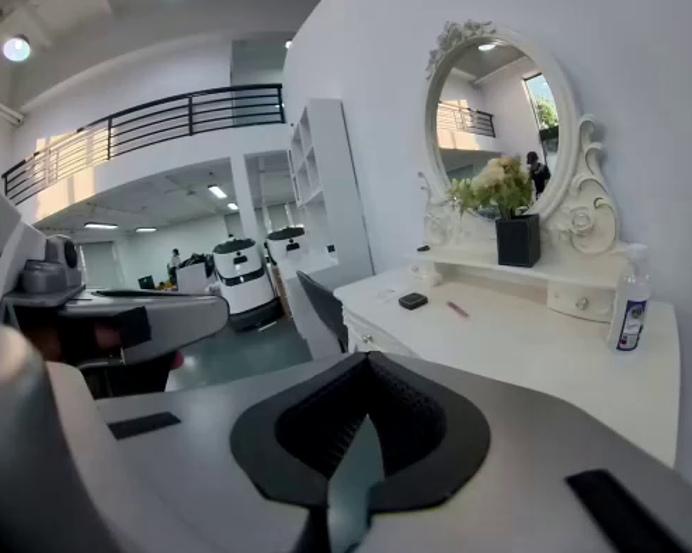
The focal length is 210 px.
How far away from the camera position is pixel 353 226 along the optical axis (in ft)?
4.604

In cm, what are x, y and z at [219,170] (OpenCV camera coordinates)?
(-220.6, -172.6, 314.0)

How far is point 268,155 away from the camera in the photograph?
2.897 m

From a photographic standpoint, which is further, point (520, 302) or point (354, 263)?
point (354, 263)

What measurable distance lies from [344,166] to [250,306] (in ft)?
6.454

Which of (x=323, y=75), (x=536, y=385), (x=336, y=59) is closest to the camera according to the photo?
(x=536, y=385)

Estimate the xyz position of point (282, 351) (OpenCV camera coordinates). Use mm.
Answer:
(-613, 727, 2030)

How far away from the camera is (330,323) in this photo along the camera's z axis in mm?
1168

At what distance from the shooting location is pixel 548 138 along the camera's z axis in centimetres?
32.2

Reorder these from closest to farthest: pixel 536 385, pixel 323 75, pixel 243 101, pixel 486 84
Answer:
1. pixel 536 385
2. pixel 486 84
3. pixel 323 75
4. pixel 243 101

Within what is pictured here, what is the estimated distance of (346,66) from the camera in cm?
99.8

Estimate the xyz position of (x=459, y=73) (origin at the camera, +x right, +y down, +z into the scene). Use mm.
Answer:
(362, -670, 453)

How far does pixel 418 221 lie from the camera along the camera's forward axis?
2.993 ft

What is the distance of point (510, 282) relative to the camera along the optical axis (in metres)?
0.537

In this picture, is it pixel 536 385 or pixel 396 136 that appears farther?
pixel 396 136

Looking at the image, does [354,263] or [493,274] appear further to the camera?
[354,263]

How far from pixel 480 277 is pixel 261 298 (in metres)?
2.415

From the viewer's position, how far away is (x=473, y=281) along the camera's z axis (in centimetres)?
62.4

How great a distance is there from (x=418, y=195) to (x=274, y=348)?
6.441 ft

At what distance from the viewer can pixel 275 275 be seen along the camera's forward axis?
2549mm

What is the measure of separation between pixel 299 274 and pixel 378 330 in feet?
2.302

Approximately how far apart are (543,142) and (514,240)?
28.5 cm

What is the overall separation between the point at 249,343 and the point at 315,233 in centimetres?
145.9
